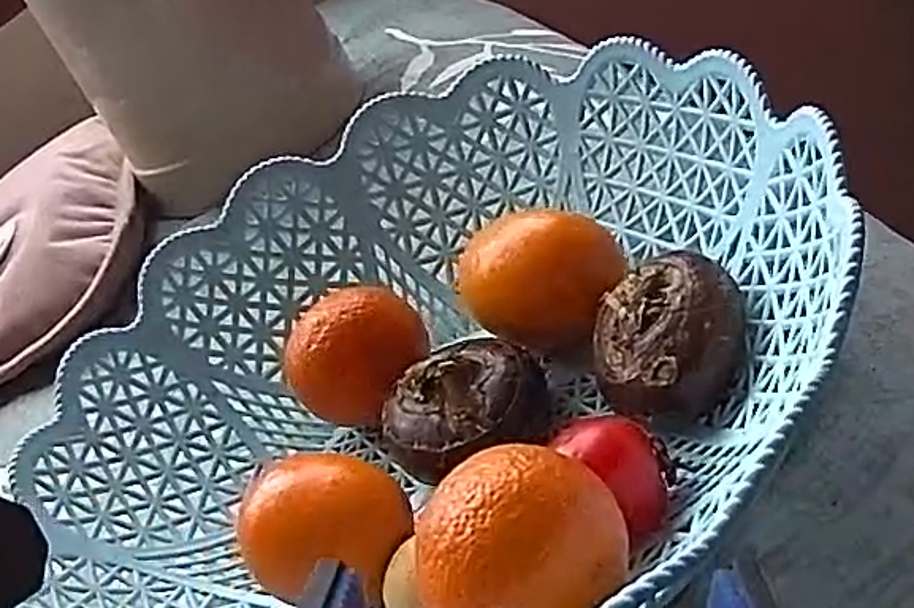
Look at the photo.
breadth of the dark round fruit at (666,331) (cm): 3
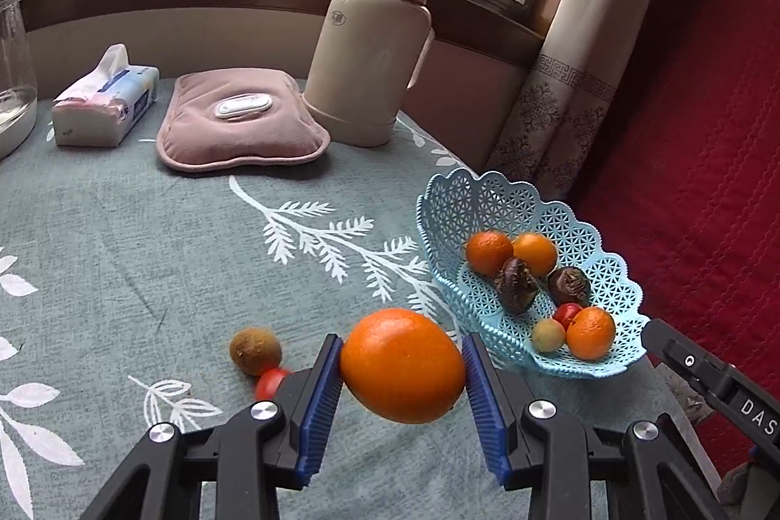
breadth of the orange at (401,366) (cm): 4
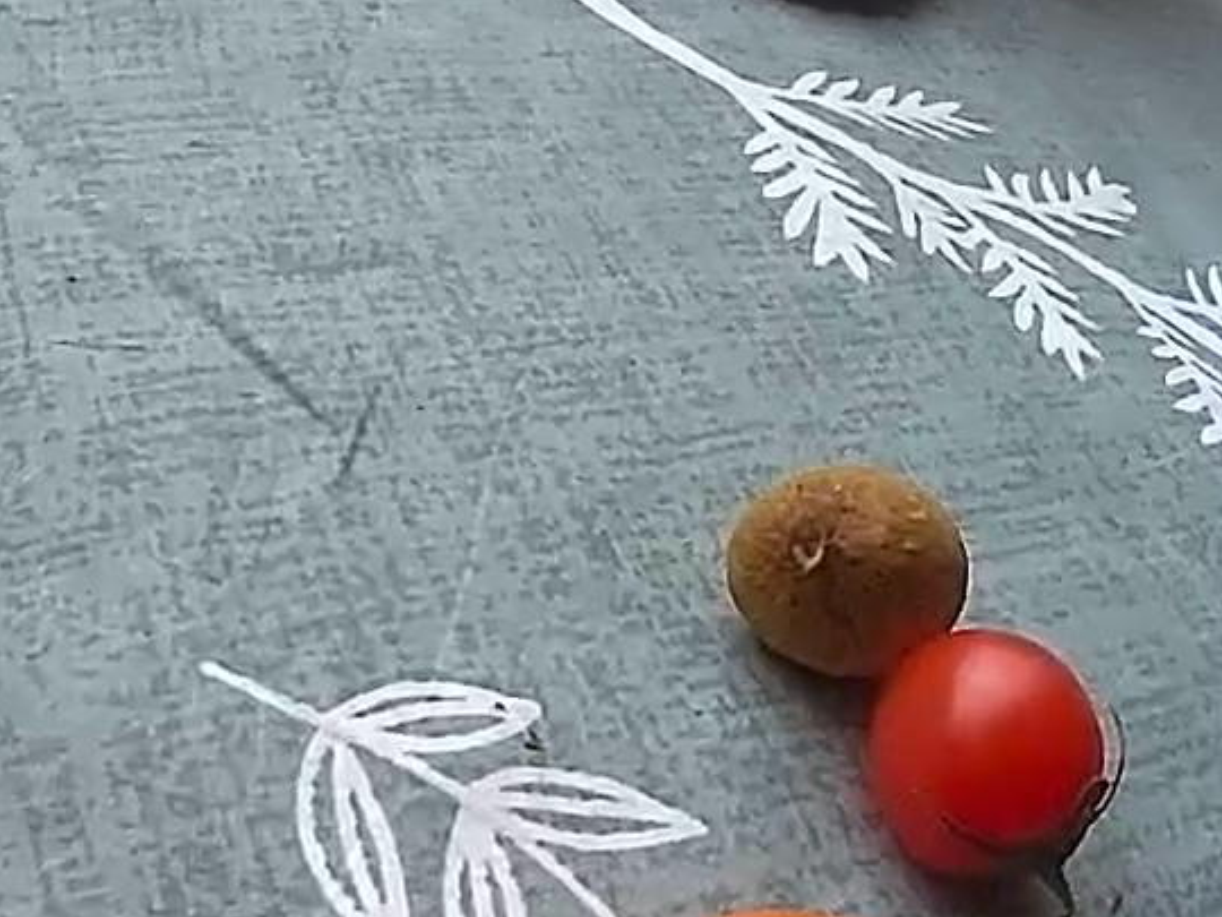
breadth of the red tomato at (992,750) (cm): 3
